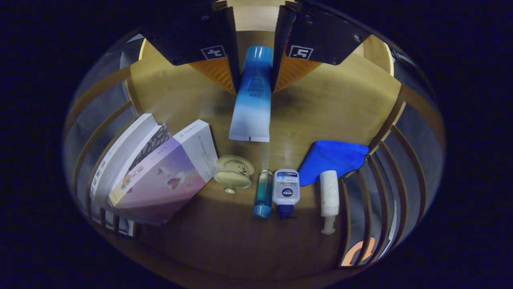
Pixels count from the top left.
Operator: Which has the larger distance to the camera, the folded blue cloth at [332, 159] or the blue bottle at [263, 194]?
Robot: The blue bottle.
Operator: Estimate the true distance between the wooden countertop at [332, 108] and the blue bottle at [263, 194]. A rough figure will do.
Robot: ~9 inches.
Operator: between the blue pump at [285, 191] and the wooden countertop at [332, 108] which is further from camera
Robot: The blue pump.
